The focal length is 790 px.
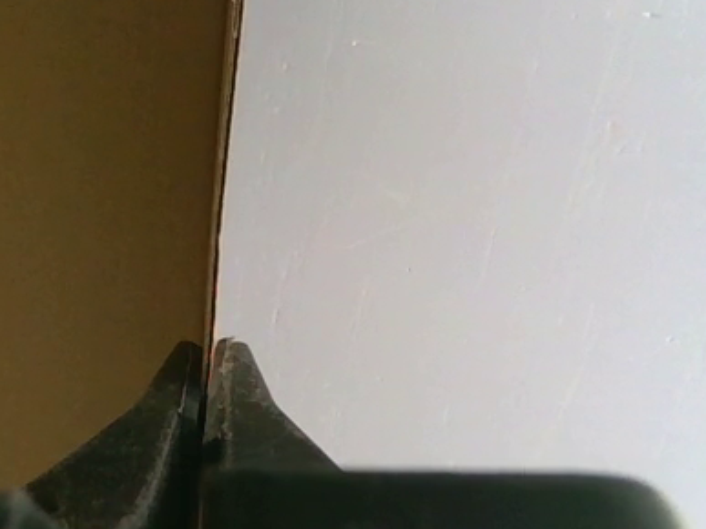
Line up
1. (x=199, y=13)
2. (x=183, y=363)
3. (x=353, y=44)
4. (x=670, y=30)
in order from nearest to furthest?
(x=183, y=363), (x=199, y=13), (x=670, y=30), (x=353, y=44)

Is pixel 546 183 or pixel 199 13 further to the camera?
pixel 546 183

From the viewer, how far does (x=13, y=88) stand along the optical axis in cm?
15.7

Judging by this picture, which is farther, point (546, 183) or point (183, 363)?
point (546, 183)

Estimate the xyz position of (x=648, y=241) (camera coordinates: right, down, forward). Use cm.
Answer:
(17.6, -1.4, 50.5)

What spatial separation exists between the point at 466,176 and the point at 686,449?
0.232m

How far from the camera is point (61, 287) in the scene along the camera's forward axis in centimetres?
17.1

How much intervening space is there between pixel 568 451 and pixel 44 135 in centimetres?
47.8

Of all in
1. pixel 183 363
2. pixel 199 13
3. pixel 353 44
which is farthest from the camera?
pixel 353 44

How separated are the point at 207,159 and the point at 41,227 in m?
0.040

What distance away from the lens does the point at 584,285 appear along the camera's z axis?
0.521m

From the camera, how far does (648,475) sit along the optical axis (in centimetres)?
55.7

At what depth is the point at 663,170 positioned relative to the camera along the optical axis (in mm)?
490

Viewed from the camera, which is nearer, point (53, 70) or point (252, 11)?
point (53, 70)

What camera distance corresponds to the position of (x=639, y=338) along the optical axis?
20.72 inches

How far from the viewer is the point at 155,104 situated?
16.1 centimetres

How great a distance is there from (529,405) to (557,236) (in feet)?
0.398

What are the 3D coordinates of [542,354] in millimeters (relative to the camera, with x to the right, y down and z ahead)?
(122, 59, 541)

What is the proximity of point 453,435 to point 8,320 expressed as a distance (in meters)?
0.442

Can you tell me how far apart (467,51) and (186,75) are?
0.350 metres

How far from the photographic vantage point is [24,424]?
180 mm

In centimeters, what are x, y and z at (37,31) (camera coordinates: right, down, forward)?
(-6.5, -4.8, 15.5)

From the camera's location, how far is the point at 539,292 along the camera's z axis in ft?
1.733
